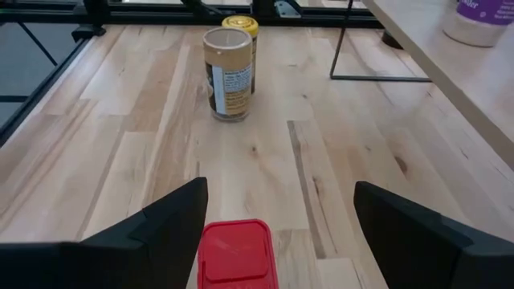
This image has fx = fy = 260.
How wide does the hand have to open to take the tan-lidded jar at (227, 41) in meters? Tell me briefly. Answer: The tan-lidded jar at (227, 41): about 0.053 m.
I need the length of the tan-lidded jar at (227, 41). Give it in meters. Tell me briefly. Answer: close to 0.117 m
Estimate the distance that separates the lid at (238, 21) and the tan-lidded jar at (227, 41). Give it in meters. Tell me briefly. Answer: About 0.055 m.
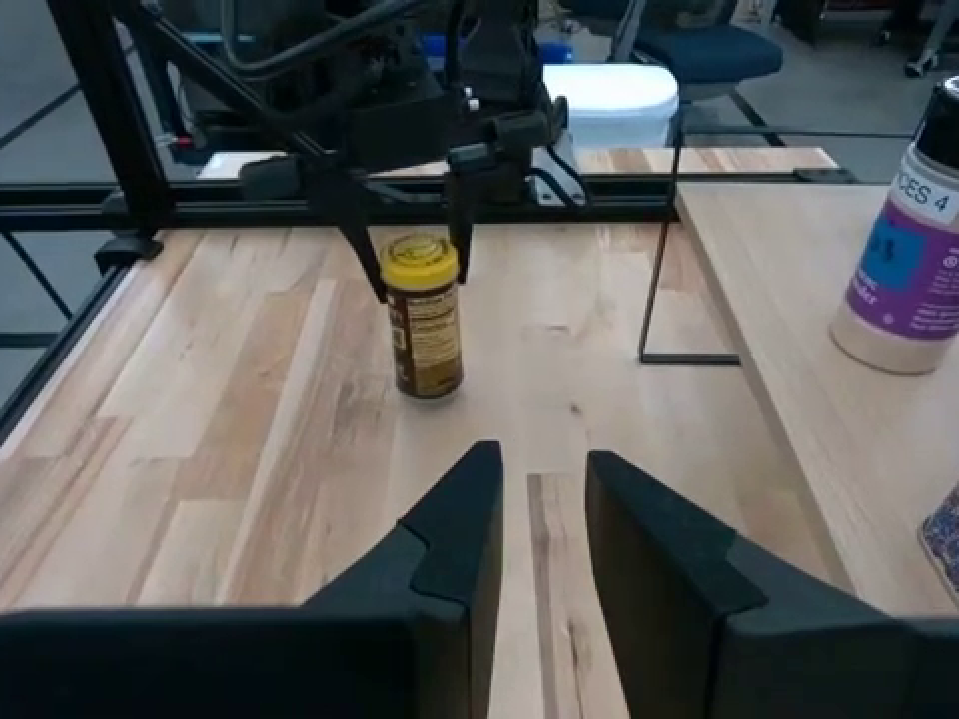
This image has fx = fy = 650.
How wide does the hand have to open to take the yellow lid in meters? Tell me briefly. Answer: The yellow lid: about 0.047 m.
